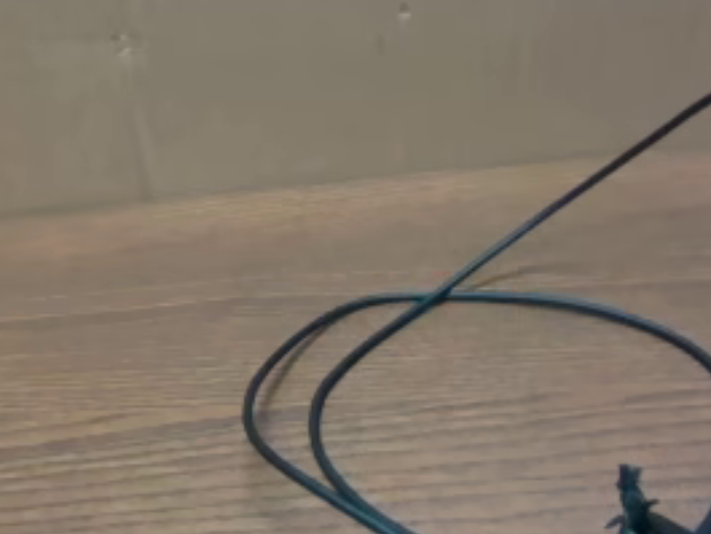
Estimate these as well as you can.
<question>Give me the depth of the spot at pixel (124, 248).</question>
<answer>57.5 cm</answer>
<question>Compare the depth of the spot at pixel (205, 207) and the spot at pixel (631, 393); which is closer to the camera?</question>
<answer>the spot at pixel (631, 393)</answer>
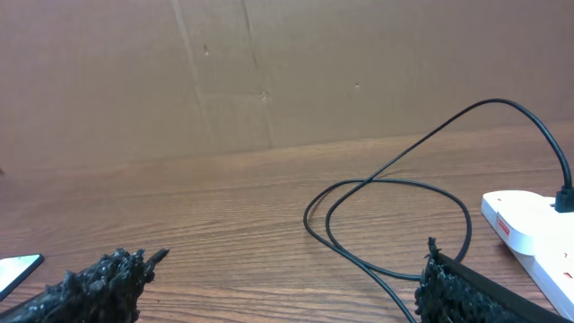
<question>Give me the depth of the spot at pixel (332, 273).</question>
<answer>31.7 cm</answer>
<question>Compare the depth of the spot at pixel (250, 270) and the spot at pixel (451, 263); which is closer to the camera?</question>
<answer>the spot at pixel (451, 263)</answer>
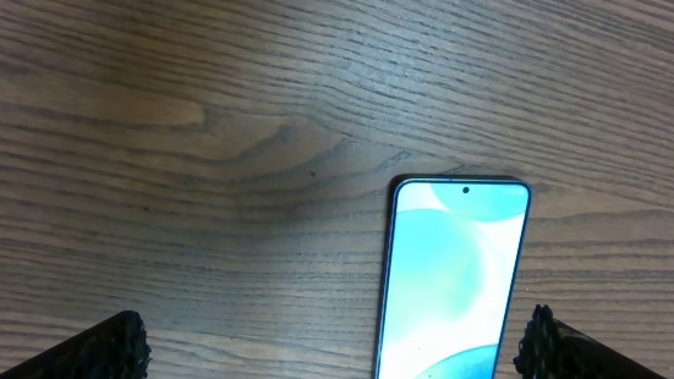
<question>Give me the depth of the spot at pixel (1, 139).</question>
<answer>17.7 cm</answer>
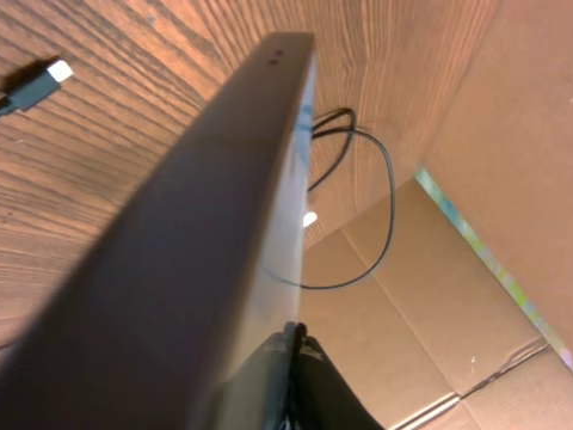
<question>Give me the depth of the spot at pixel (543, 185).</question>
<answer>52.6 cm</answer>
